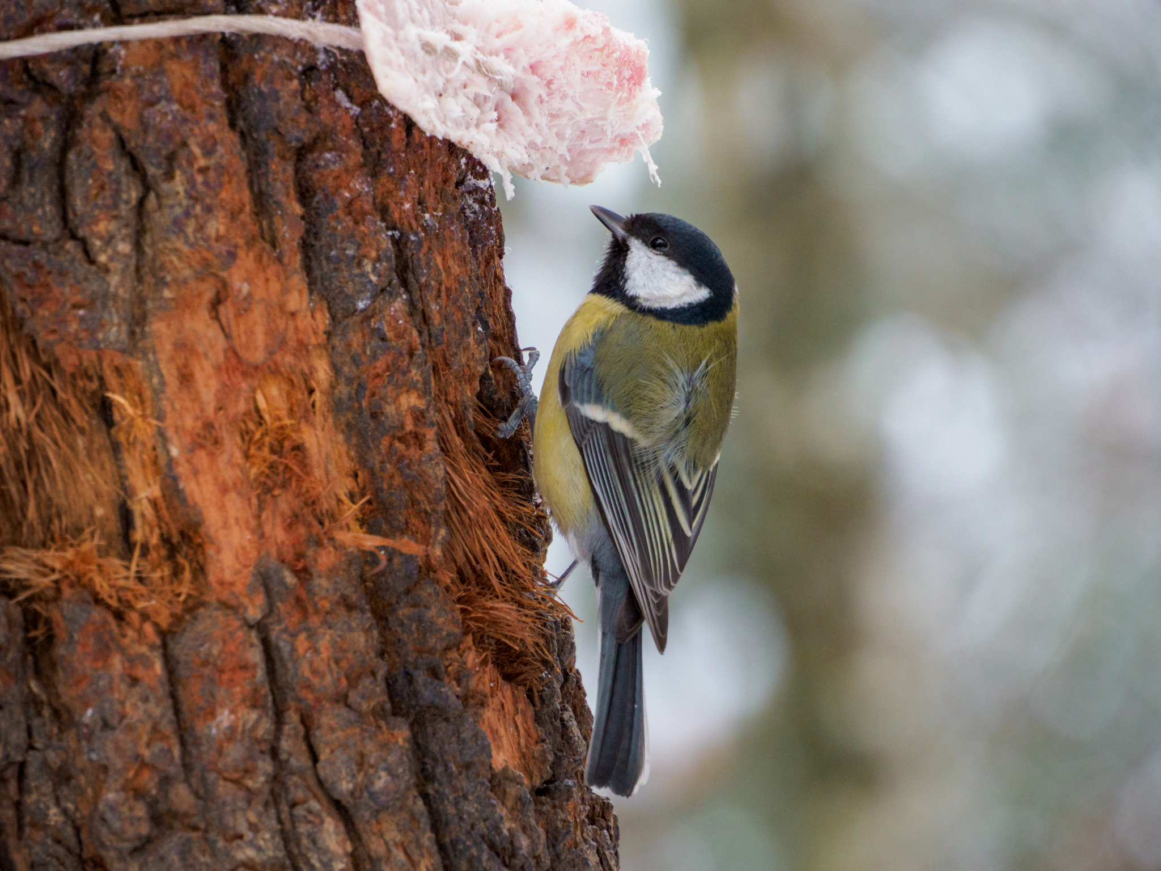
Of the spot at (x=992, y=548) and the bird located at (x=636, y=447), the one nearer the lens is the bird located at (x=636, y=447).
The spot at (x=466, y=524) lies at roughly 23 cm from the camera.
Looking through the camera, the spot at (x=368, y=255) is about 21 cm away.
